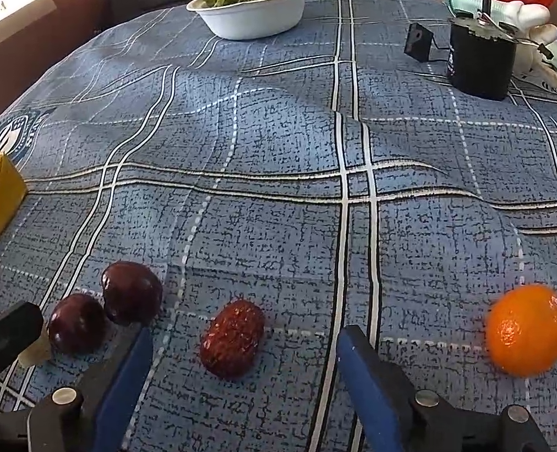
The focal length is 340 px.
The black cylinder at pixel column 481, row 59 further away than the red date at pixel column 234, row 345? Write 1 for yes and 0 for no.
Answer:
1
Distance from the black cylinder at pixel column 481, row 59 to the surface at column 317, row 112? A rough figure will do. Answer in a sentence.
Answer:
Between the surface at column 317, row 112 and the black cylinder at pixel column 481, row 59, the distance is 145 millimeters.
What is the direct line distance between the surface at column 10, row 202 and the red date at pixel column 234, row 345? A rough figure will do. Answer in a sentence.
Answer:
The Euclidean distance from the surface at column 10, row 202 to the red date at pixel column 234, row 345 measures 220 millimeters.
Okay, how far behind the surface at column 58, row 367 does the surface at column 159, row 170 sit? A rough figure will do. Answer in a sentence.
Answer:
Relative to the camera, the surface at column 159, row 170 is deeper than the surface at column 58, row 367 by 71 millimeters.
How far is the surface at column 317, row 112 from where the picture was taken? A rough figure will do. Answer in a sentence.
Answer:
The surface at column 317, row 112 appears at a camera distance of 186 millimeters.
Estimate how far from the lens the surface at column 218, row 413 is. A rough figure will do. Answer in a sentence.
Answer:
The surface at column 218, row 413 sits 111 millimeters from the camera.
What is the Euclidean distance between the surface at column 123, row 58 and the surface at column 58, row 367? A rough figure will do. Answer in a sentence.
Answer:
Going straight from the surface at column 123, row 58 to the surface at column 58, row 367 covers 396 millimeters.
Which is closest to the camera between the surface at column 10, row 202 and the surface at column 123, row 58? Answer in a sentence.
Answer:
Between the surface at column 10, row 202 and the surface at column 123, row 58, the one more in the foreground is the surface at column 10, row 202.
